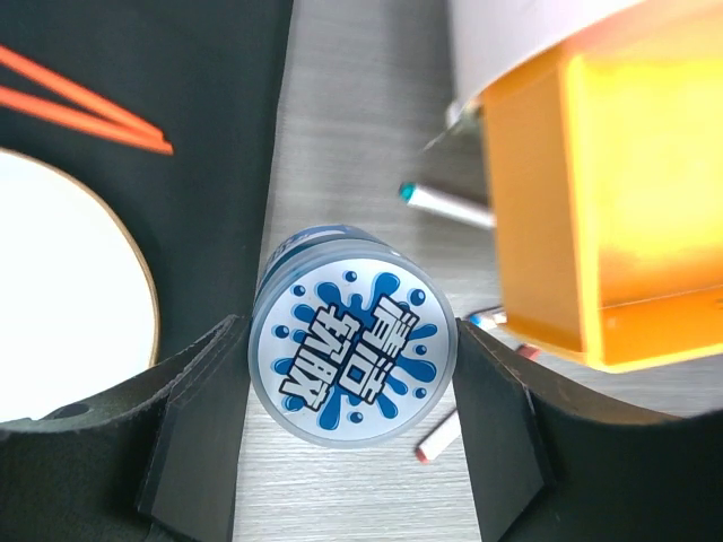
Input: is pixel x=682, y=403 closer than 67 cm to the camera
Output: yes
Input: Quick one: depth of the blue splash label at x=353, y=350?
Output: About 13.1 cm from the camera.
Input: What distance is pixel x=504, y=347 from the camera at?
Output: It's 11.4 cm away.
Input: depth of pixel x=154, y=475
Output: It's roughly 7.4 cm from the lens.
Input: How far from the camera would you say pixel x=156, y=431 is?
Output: Maybe 7.5 cm.
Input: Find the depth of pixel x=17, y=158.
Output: 24.5 cm.
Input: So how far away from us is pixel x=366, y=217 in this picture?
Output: Somewhere near 31.0 cm.
